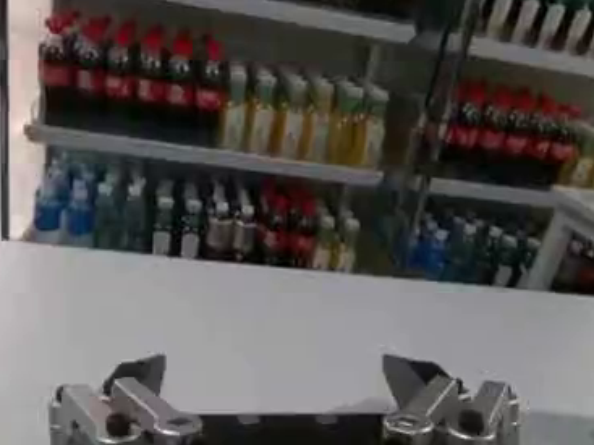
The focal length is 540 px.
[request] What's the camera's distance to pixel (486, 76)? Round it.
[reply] 1.7 m.
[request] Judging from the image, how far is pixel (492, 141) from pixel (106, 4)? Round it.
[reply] 1.1 m.
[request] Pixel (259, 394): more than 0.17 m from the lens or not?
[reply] Yes.
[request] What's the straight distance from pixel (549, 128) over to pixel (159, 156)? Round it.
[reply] 1.0 m.
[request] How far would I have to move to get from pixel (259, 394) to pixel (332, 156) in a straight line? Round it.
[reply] 1.0 m.
